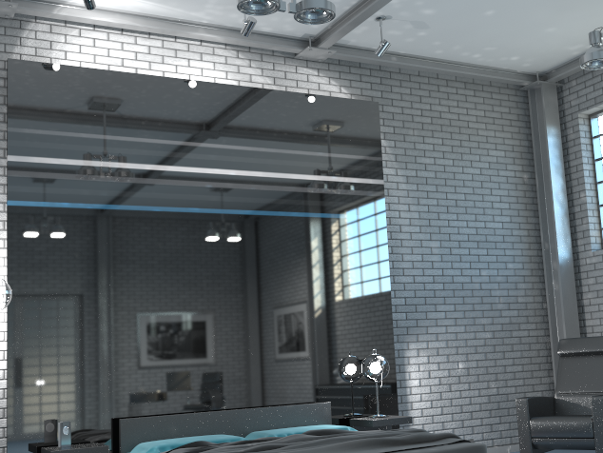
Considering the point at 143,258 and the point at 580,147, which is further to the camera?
the point at 580,147

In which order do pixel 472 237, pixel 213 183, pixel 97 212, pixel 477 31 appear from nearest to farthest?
1. pixel 97 212
2. pixel 213 183
3. pixel 477 31
4. pixel 472 237

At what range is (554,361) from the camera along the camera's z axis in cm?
874

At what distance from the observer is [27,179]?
667cm

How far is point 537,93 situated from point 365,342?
356 cm

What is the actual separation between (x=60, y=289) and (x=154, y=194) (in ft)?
3.59

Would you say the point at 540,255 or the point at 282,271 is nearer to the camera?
the point at 282,271

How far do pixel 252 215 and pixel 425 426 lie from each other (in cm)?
266

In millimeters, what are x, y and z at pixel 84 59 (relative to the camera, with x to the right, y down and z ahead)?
(-1813, -1395, 7192)

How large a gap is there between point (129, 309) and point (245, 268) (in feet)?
3.50

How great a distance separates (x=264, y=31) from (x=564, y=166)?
3674mm

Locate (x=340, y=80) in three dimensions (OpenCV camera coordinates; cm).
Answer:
(39, -143, 829)

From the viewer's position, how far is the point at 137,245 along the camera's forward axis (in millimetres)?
6966

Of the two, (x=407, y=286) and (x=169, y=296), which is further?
(x=407, y=286)

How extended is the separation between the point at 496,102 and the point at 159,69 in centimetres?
376

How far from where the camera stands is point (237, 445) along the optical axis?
5713 mm

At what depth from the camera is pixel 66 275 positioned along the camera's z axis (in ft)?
21.9

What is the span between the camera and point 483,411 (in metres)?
8.37

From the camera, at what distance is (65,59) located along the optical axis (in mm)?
7122

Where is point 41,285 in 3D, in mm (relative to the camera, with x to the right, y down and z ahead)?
(-1992, 450, 6586)

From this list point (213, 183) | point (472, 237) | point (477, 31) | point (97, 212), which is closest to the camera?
point (97, 212)

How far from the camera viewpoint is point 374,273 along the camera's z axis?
791cm

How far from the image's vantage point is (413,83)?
28.5 feet
